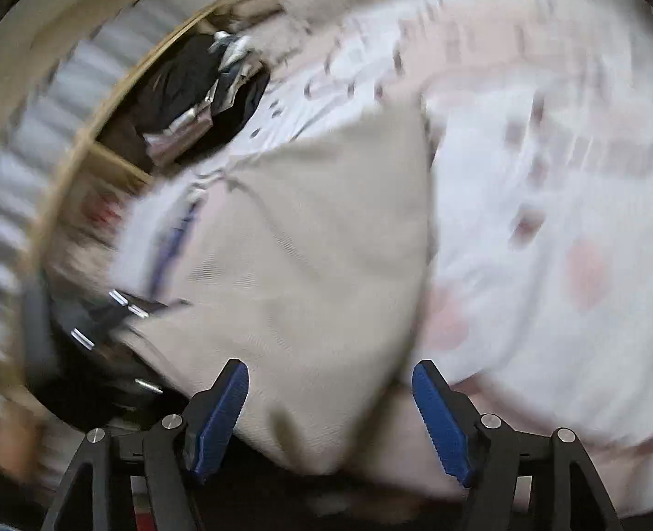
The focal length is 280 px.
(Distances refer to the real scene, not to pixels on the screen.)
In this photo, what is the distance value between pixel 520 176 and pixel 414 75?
0.214m

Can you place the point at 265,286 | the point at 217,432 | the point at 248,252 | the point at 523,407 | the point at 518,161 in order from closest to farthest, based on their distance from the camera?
the point at 217,432 < the point at 523,407 < the point at 518,161 < the point at 265,286 < the point at 248,252

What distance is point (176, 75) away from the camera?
0.516 meters

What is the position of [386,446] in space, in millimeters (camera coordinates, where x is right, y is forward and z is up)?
(38, 153, -115)

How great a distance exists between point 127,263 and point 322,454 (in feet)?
1.637

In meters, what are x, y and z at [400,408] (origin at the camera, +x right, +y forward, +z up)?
(0.046, 0.158, -0.089)

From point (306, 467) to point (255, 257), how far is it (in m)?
0.209

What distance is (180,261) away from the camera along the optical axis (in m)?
0.407

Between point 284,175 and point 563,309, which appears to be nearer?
point 563,309

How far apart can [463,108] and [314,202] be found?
17.9 cm

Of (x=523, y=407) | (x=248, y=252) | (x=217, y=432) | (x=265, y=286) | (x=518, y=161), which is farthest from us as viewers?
(x=248, y=252)

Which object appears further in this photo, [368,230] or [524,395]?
[368,230]

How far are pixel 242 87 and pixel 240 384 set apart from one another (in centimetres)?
64.8

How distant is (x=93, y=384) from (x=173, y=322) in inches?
3.41

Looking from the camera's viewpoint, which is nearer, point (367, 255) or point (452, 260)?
point (452, 260)

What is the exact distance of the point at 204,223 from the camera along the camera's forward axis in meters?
0.415

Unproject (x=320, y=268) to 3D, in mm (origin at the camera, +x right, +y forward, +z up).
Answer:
(-5, 237, -2)

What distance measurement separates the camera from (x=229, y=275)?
301 mm

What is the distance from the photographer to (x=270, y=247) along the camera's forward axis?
287mm

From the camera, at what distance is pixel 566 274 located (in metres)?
0.123

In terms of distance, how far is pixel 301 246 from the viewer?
10.38 inches

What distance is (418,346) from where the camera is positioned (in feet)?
0.539

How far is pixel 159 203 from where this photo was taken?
1.503 feet
